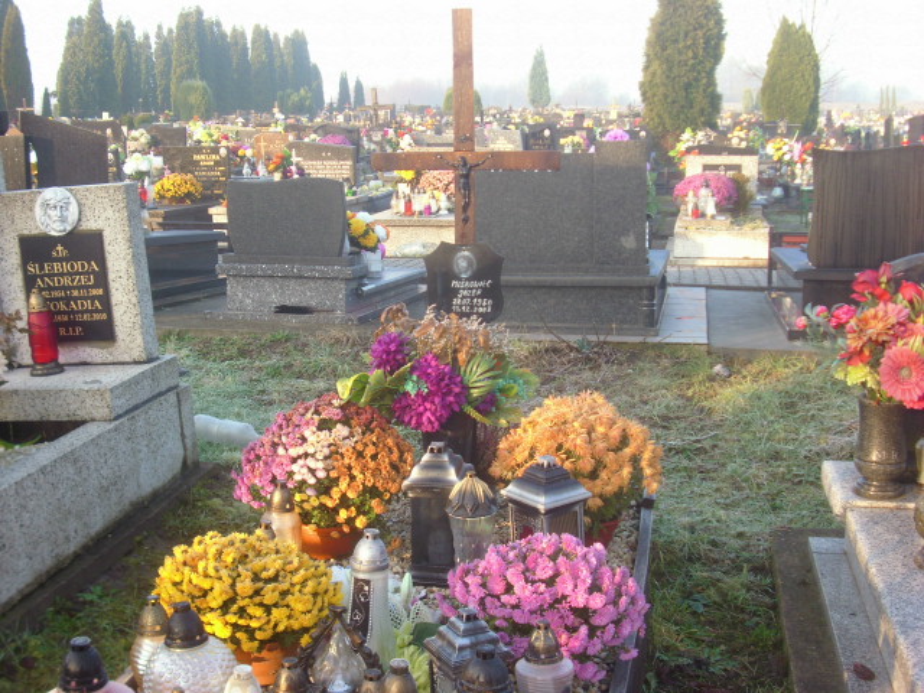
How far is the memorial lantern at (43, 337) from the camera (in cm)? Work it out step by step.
Edges: (38, 288), (44, 376)
Real size ≈ 33.6 cm
Apparent size = √((44 − 38)² + (376 − 288)²) = 88 px
Focal length ≈ 1200 px
Distance = focal length × real size / apparent size = 1200 × 33.6 / 88 = 458.2 cm
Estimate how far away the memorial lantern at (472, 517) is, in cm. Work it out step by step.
Edges: (467, 471), (481, 557)
Real size ≈ 23.3 cm
Apparent size = √((481 − 467)² + (557 − 471)²) = 87 px
Distance = focal length × real size / apparent size = 1200 × 23.3 / 87 = 321.4 cm
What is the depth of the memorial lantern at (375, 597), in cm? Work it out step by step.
Edges: (374, 528), (384, 665)
Real size ≈ 33.7 cm
Apparent size = √((384 − 374)² + (665 − 528)²) = 137 px
Distance = focal length × real size / apparent size = 1200 × 33.7 / 137 = 295.2 cm
